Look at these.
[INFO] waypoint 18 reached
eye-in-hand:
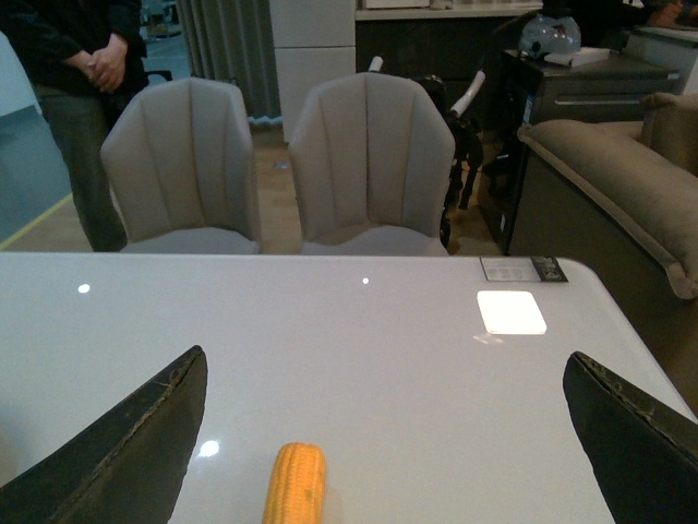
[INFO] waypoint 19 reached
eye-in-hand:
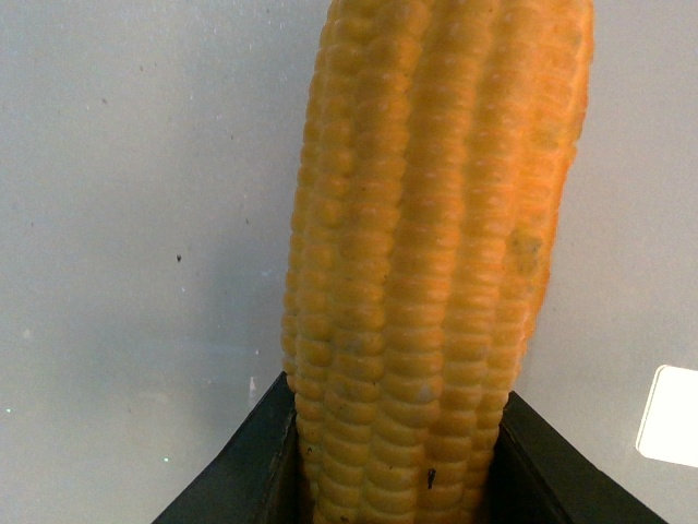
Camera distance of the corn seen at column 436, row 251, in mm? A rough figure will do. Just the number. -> 60
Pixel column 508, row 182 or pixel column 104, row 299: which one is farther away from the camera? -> pixel column 104, row 299
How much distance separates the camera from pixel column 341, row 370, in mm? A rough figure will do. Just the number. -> 66
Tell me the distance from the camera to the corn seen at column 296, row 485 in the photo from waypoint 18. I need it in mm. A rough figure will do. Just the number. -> 362
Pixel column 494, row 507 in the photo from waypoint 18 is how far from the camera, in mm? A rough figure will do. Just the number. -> 413
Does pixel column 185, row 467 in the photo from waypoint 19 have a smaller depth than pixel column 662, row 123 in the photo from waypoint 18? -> yes
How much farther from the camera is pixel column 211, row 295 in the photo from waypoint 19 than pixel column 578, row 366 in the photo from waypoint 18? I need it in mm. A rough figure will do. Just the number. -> 22
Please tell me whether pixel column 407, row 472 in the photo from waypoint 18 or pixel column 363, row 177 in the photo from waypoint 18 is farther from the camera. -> pixel column 363, row 177 in the photo from waypoint 18
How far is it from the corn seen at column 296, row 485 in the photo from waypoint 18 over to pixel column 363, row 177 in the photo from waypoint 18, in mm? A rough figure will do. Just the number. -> 924
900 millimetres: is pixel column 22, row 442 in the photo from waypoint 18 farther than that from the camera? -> no
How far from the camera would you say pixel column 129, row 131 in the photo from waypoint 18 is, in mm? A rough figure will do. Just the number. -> 1096
